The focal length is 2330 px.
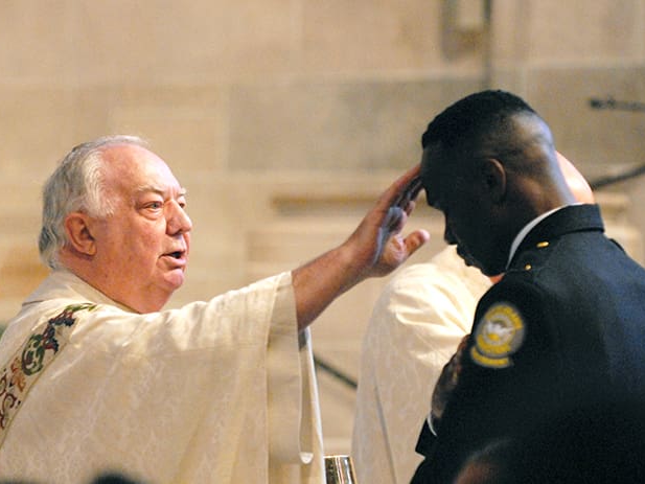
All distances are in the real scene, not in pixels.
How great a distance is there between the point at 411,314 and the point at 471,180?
2.70 m

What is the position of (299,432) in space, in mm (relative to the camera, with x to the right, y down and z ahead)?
(-48, 397, 4855)

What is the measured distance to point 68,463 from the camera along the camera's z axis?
487cm

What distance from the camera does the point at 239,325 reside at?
15.7 ft

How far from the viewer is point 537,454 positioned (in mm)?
1597

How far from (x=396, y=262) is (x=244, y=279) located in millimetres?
8796

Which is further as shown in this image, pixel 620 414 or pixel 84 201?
pixel 84 201

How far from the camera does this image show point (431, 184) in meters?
4.47

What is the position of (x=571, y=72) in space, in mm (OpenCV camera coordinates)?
(1431, -974, 13378)

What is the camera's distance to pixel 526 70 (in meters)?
13.4

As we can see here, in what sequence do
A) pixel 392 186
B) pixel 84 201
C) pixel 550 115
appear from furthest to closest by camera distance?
pixel 550 115 > pixel 84 201 > pixel 392 186

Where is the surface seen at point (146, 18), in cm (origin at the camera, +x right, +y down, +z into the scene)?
(-110, -140, 1452)

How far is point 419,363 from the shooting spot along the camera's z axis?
6711 mm

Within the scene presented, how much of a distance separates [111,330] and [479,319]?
1.44 m

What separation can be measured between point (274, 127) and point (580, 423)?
1261cm

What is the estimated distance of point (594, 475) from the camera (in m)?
1.59

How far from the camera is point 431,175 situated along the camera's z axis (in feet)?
14.7

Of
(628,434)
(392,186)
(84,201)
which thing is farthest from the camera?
(84,201)

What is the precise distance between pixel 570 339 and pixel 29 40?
37.5ft

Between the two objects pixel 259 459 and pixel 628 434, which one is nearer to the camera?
pixel 628 434

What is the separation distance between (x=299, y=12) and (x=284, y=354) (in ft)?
31.6

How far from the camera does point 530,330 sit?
3.68 metres

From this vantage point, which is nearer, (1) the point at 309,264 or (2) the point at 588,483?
(2) the point at 588,483
